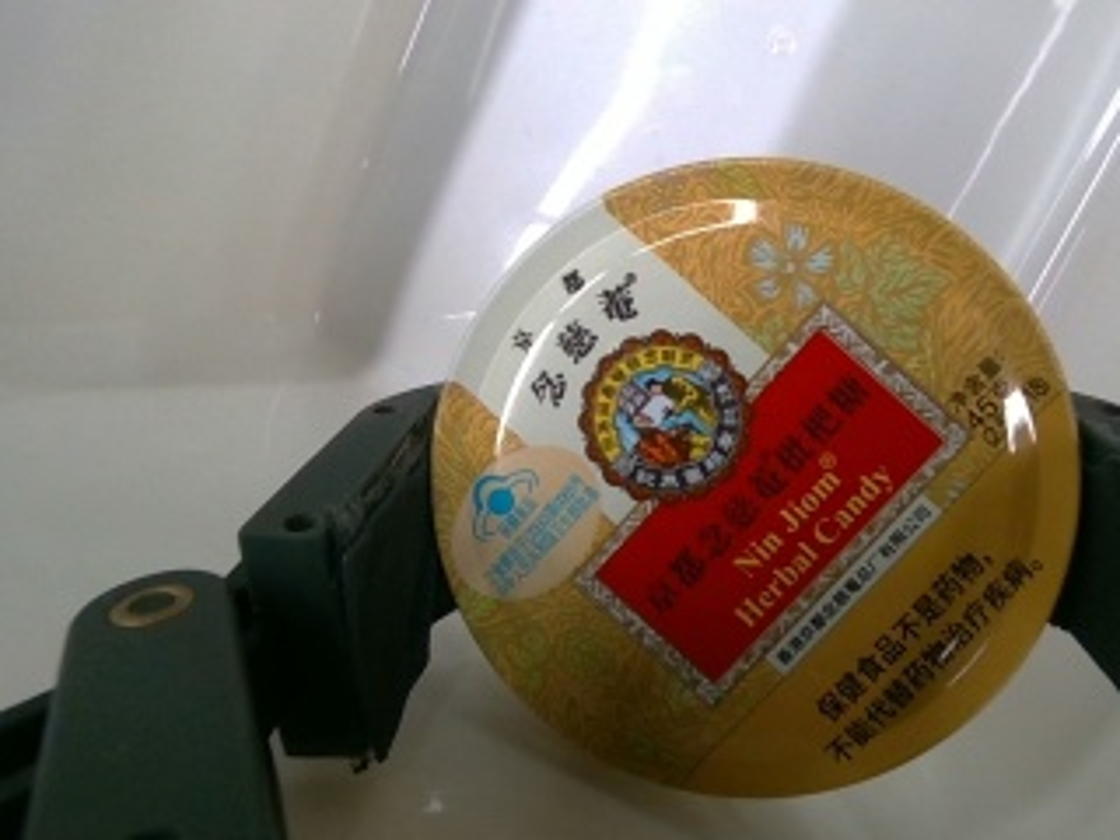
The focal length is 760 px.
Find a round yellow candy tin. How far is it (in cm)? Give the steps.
Position in the image: (757, 467)
Endpoints: (435, 477), (1076, 477)
Apparent span = 1076 - 435 = 641 px
Real span: about 6.1 cm
Depth = focal length * real span / apparent span = 760 * 6.1 / 641 = 7.2 cm
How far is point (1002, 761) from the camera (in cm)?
18.6
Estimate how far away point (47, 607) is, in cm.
20.2
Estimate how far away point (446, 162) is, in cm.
17.5
